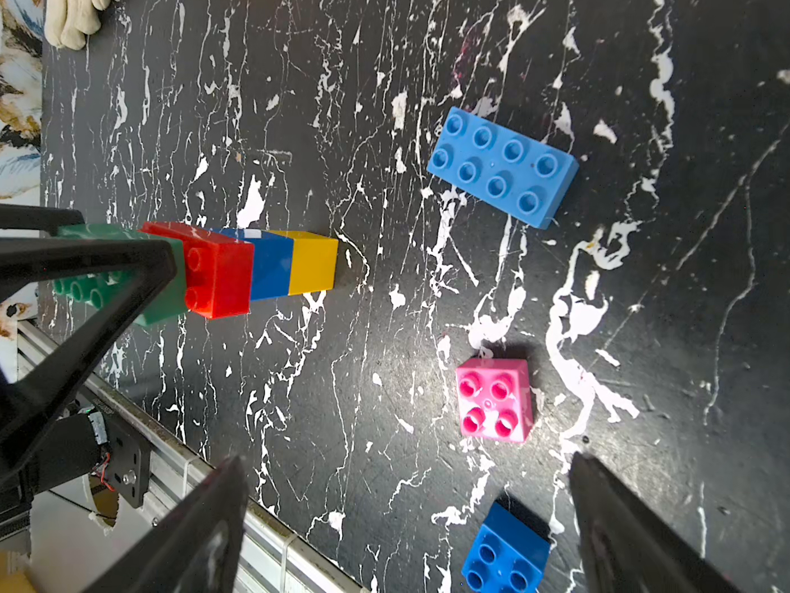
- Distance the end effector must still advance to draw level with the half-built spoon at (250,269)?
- About 3.5 inches.
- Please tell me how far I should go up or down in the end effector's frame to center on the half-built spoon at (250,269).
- Up 0.3 inches.
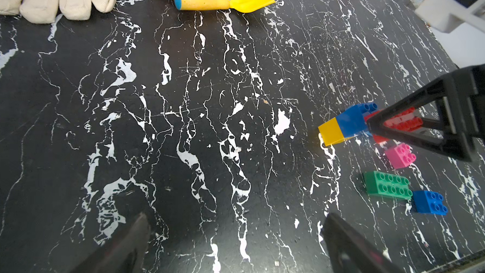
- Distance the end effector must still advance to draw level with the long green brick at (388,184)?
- About 5.6 inches.
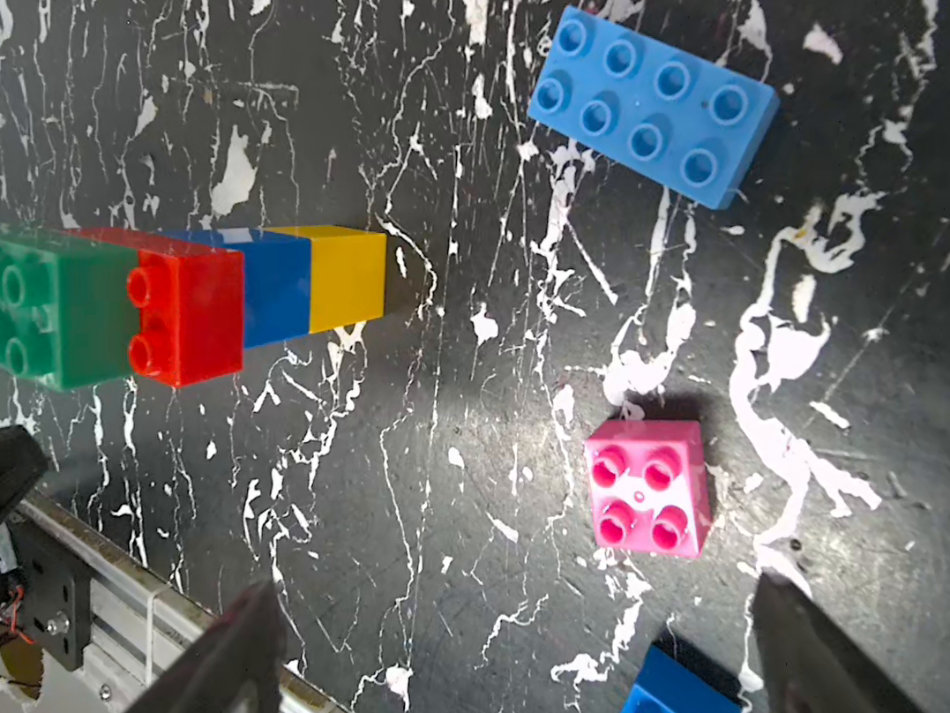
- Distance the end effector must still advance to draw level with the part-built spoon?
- About 2.6 inches.
